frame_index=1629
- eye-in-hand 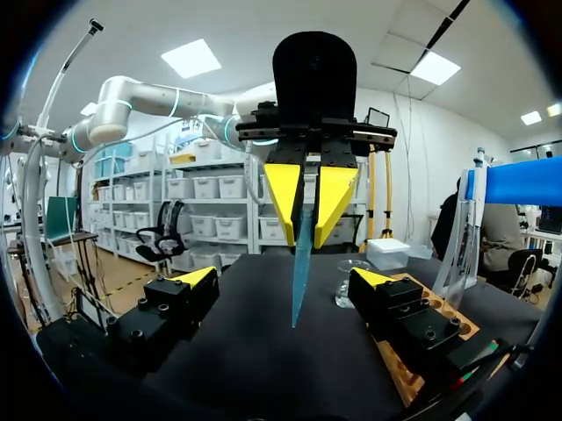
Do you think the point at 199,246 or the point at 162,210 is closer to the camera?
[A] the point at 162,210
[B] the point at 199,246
A
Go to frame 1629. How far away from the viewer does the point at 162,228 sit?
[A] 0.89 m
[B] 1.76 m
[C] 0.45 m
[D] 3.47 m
B
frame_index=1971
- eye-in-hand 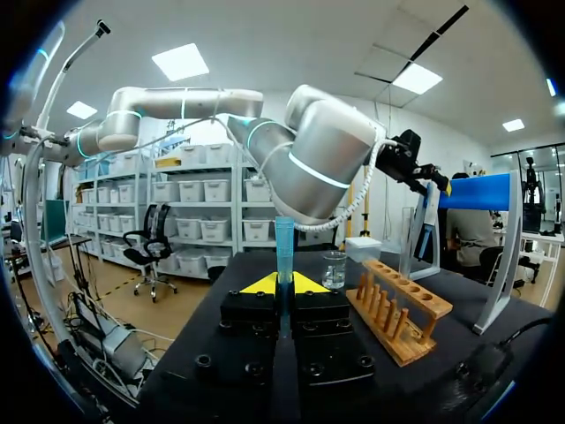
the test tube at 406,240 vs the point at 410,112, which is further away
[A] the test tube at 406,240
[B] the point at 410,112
B
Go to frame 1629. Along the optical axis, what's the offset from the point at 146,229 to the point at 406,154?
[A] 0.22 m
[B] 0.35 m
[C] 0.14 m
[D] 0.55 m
D
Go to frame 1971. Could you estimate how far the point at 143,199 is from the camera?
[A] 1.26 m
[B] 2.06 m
B
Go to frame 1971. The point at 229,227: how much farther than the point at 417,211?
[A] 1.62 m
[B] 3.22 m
A
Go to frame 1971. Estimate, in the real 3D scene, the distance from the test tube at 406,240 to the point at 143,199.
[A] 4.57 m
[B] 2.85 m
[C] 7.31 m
B
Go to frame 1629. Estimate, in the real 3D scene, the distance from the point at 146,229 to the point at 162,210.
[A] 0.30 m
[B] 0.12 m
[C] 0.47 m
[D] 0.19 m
A
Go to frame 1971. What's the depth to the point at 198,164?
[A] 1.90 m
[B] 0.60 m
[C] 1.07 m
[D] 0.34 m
A
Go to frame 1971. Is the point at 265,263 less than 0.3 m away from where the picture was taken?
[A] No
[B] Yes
A
